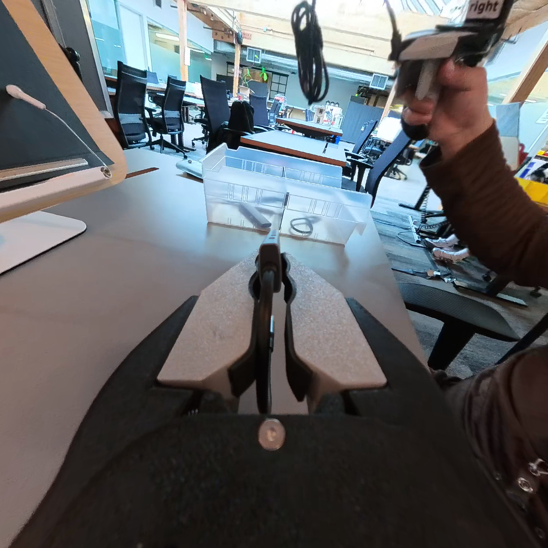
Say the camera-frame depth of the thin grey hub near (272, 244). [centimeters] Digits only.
11.3
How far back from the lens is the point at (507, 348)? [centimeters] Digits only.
143.7
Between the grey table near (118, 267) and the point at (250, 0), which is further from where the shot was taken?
point at (250, 0)
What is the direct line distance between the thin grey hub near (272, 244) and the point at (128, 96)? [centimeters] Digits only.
295.9
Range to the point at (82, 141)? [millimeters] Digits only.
253
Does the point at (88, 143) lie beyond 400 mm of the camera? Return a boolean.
false
